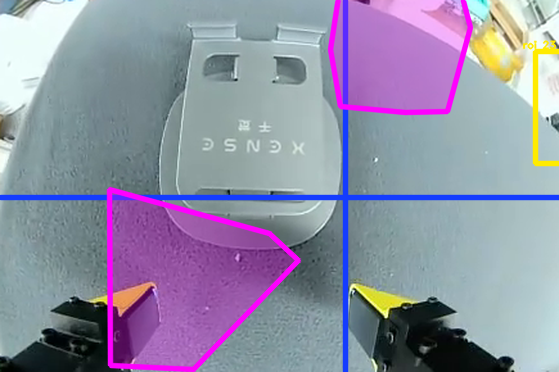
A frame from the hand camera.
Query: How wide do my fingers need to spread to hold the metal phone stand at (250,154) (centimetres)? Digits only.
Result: 8.4
